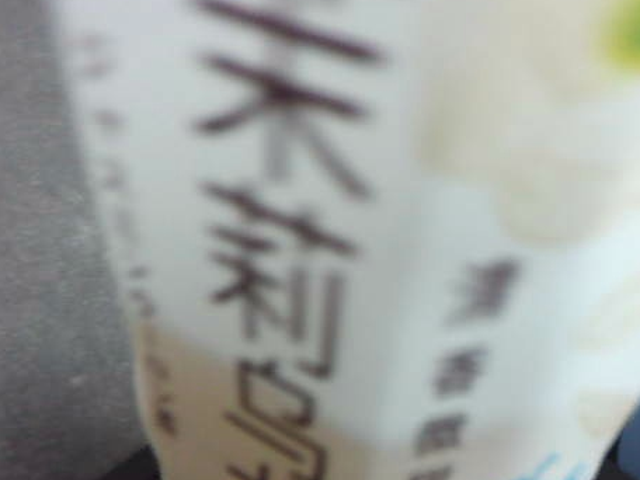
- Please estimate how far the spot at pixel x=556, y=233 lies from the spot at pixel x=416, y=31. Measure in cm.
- 1.8 cm
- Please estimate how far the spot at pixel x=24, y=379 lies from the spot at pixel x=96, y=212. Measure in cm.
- 7.5 cm
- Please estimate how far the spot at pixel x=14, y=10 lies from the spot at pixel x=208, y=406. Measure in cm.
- 34.9 cm
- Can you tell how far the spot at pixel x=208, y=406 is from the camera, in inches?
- 2.5 in
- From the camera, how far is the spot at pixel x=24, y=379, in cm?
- 19.3 cm
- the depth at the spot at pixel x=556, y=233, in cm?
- 4.8 cm
